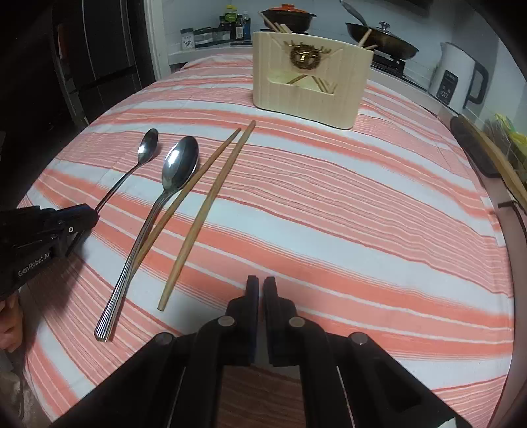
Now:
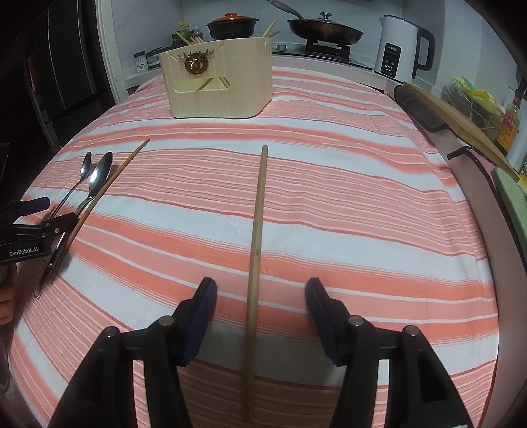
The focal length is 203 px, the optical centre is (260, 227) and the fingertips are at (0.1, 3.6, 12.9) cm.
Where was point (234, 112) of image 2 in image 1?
[332, 120]
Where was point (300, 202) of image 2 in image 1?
[419, 241]
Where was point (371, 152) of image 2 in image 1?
[450, 192]
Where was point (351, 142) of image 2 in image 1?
[435, 180]
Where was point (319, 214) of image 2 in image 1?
[431, 254]
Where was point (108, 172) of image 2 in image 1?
[195, 161]
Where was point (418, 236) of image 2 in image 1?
[479, 276]
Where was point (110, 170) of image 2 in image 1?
[198, 159]
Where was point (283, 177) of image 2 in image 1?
[402, 211]
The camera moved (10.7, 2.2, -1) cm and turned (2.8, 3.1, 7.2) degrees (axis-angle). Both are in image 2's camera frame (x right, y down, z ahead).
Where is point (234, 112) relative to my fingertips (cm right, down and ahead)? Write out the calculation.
In image 1: (332, 120)
Lens distortion: too large to triangulate
Depth ~ 25.9 cm
Right of the camera ~ -3.8 cm
Down from the camera ~ -16.7 cm
Offset = (right, down, depth) - fingertips = (-3.8, -16.7, 25.9) - (0.1, 3.6, 12.9) = (-3.9, -20.3, 13.0) cm
If I closed now, would that point be between the fingertips? no
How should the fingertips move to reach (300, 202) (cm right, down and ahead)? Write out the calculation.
In image 1: (419, 241)
Lens distortion: too large to triangulate
Depth ~ 16.3 cm
Right of the camera = (x - centre x) * depth / focal length = (300 - 260) * 16.3 / 203 = 3.2 cm
Down from the camera = (y - centre y) * depth / focal length = (202 - 227) * 16.3 / 203 = -2.0 cm
Offset = (right, down, depth) - fingertips = (3.2, -2.0, 16.3) - (0.1, 3.6, 12.9) = (3.1, -5.6, 3.4) cm
If I closed now, would that point be between the fingertips? no
